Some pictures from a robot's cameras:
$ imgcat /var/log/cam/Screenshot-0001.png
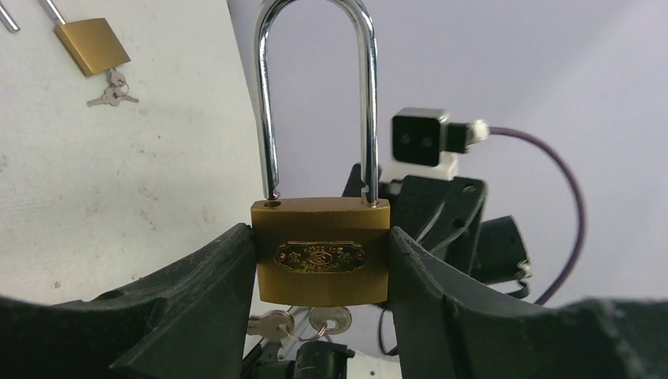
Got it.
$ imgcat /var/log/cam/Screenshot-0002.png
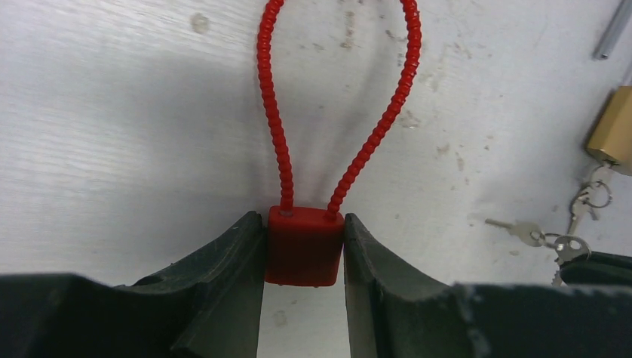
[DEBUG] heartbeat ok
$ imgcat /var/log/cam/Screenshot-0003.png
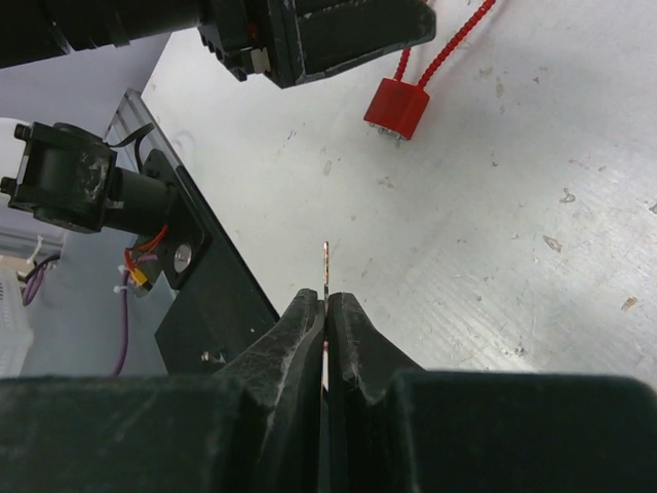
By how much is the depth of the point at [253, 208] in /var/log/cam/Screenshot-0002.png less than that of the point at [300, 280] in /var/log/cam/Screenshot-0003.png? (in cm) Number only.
18
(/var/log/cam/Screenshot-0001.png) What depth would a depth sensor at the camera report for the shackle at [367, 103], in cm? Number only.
12
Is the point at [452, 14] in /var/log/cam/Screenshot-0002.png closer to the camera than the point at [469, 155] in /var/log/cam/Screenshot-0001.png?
yes
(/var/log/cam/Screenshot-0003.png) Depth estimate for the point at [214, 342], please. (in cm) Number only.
38
